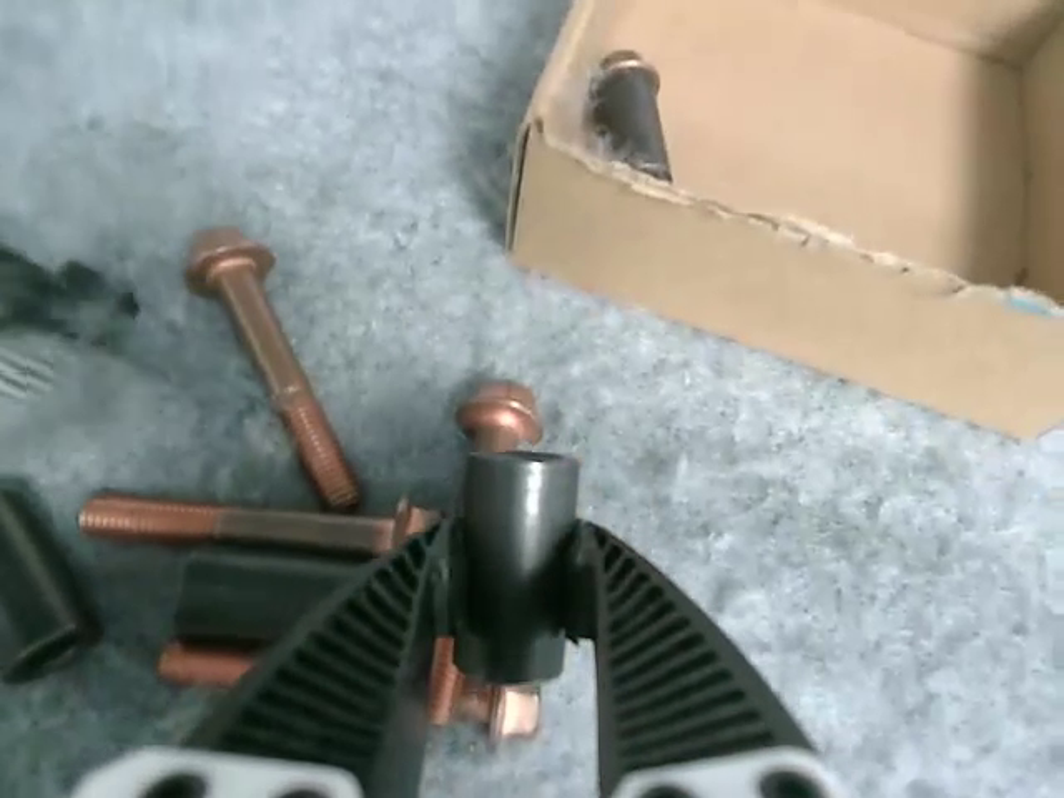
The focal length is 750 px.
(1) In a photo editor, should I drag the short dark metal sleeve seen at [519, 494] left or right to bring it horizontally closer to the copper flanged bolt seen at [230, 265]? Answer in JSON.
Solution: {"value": "left"}
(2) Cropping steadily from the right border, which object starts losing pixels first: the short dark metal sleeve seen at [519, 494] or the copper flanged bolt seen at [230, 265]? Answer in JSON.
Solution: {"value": "the short dark metal sleeve"}
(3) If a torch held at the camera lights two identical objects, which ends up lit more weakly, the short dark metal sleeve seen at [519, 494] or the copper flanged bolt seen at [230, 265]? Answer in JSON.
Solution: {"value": "the copper flanged bolt"}
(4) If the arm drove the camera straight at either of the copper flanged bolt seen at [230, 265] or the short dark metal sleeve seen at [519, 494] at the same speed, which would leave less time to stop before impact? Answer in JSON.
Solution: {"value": "the short dark metal sleeve"}
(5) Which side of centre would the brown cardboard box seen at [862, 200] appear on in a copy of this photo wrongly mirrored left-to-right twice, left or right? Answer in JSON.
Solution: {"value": "right"}
